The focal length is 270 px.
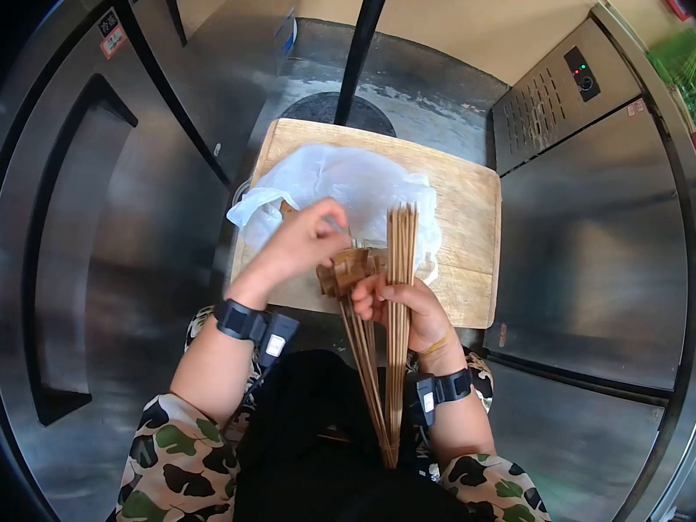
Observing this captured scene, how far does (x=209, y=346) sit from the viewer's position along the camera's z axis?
23.6cm

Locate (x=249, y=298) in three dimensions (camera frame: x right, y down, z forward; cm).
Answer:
(-10.1, 3.8, 25.9)

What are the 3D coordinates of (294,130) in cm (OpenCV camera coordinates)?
(-10.1, -24.1, 44.7)

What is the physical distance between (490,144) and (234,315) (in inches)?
44.54

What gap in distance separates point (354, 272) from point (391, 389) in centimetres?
16.2

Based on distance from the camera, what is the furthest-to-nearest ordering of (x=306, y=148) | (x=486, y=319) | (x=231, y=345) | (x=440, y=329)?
1. (x=486, y=319)
2. (x=306, y=148)
3. (x=440, y=329)
4. (x=231, y=345)

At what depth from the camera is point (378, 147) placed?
0.465 m

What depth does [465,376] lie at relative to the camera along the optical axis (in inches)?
11.55

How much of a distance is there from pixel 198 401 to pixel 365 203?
320mm

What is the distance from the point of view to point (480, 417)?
274mm

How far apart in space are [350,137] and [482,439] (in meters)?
0.538

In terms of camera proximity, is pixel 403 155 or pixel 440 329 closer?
pixel 440 329

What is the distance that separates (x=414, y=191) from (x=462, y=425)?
329mm

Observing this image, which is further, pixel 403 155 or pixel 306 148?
pixel 403 155

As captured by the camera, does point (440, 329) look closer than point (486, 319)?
Yes

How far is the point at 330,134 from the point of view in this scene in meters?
0.454

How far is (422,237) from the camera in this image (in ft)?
1.278

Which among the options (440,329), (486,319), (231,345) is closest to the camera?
(231,345)

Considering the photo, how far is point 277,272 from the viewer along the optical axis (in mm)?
270

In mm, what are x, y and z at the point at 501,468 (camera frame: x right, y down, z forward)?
(182, 256, 213)

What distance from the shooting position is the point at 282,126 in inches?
17.57

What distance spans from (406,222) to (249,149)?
0.545m

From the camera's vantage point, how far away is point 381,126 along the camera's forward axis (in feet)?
2.761
